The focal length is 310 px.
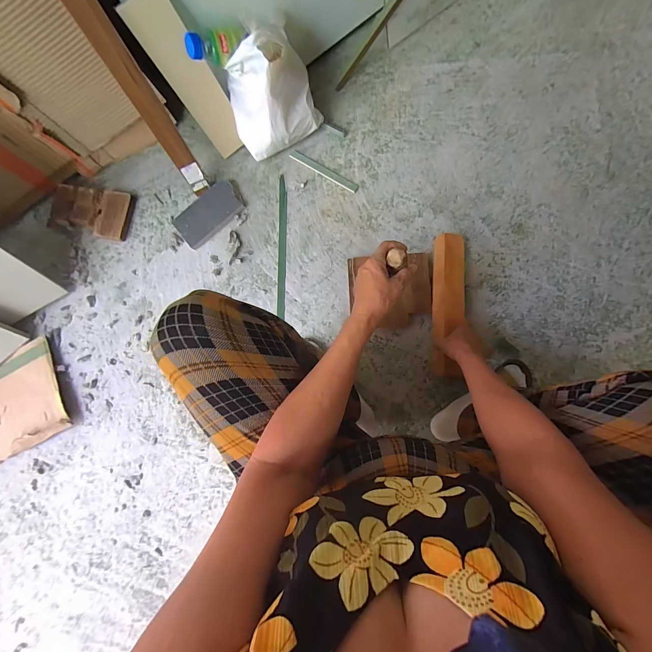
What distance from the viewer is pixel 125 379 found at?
75.6cm

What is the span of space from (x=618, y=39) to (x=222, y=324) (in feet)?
3.485

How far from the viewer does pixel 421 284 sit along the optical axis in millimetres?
689

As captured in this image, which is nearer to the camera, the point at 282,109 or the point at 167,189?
the point at 282,109

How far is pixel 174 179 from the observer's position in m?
0.777

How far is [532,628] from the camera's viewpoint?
16.8 centimetres

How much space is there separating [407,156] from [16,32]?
78.3 cm

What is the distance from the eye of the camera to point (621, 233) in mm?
649

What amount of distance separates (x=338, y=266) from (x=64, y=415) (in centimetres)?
72.4

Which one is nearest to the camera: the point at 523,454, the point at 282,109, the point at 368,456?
the point at 523,454

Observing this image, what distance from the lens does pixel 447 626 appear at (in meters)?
0.182

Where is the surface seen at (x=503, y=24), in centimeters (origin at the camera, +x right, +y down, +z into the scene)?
(42.4, -72.1, 70.1)

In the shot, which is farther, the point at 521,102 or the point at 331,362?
the point at 521,102

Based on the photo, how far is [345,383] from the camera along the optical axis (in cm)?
38.8

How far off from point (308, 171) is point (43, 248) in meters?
0.719

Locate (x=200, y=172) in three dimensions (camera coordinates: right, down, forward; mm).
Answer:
(-294, -365, 725)

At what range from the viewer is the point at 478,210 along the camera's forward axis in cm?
69.4

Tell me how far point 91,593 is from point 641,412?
1027 millimetres

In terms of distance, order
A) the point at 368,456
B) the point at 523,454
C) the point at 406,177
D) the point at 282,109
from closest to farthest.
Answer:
the point at 523,454
the point at 368,456
the point at 282,109
the point at 406,177

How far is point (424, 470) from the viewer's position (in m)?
0.346

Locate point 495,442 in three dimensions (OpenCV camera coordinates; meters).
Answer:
(0.205, 0.139, 0.371)

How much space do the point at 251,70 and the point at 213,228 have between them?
0.334m

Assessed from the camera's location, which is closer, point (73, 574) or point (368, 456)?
point (368, 456)
